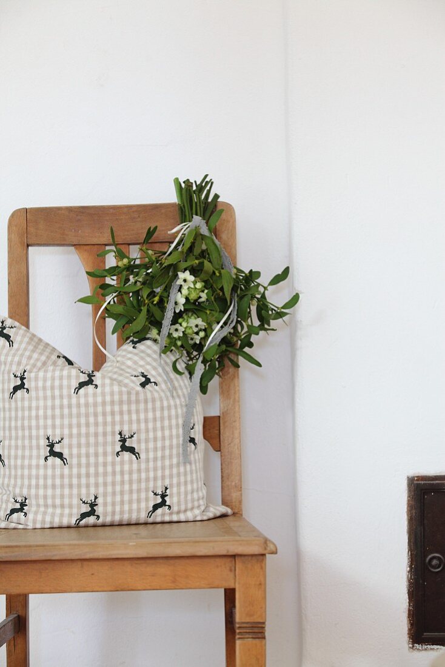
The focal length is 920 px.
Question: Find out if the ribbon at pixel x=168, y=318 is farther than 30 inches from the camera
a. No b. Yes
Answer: b

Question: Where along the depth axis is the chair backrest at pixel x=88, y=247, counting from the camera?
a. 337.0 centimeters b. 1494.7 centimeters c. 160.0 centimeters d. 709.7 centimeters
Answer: c

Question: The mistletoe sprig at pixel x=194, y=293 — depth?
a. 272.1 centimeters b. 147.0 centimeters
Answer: b

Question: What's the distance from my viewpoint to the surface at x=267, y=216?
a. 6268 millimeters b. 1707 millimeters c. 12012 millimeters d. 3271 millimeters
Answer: b

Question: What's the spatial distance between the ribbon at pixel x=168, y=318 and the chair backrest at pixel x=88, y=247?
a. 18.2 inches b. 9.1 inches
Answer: b

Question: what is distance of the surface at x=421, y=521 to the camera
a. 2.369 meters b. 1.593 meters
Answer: b

